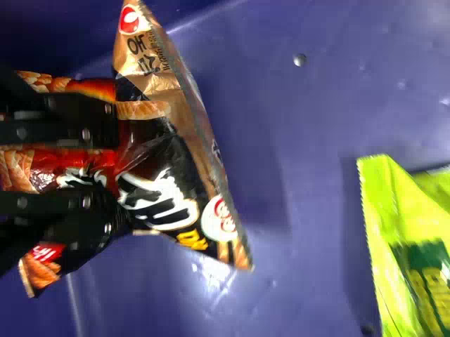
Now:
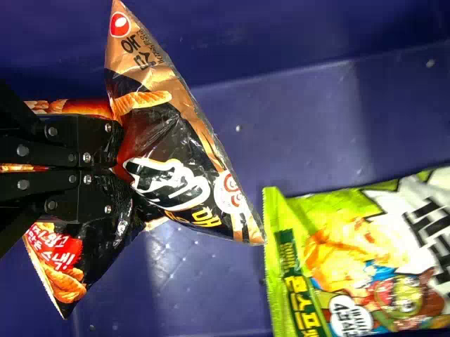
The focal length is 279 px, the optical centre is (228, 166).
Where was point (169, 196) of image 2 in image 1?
moved
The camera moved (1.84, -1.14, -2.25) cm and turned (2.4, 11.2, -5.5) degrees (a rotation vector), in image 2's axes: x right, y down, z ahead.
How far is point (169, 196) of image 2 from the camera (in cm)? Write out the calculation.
Same point in image 1: it moved, so can't triangulate
Depth by eye: about 12.8 cm
